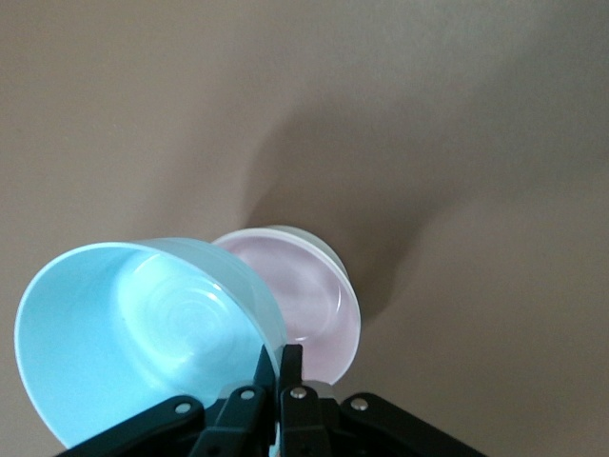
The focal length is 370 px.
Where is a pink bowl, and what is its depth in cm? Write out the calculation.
Position in the image: (304, 296)
Opposite edges: (262, 228), (351, 363)
Span in the image = √((351 - 262)² + (363 - 228)²) = 162 px
Real span ≈ 10.5 cm
Depth = focal length · real span / span in the image = 370 · 10.5 / 162 = 24.0 cm
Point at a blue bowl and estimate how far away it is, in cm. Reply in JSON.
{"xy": [144, 334], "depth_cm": 19.9}
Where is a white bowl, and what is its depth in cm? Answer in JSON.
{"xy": [328, 250], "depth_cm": 25.4}
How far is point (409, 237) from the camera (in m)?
0.248
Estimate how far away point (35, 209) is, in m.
0.310
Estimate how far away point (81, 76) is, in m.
0.265
